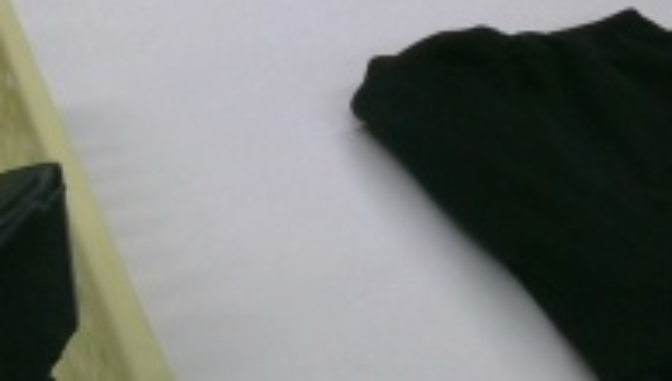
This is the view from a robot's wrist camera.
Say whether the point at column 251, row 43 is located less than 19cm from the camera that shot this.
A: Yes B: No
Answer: B
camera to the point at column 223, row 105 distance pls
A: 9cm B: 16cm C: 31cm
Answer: C
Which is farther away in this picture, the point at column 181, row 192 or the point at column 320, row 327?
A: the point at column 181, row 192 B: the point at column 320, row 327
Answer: A
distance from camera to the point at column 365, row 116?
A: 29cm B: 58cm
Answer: A
